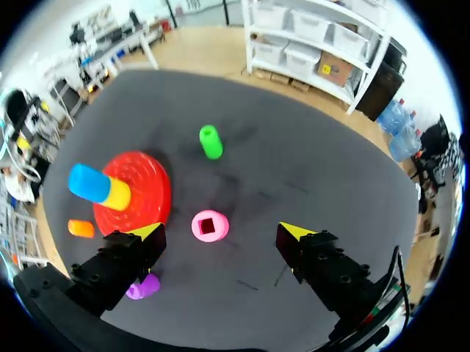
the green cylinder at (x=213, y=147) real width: 26 mm
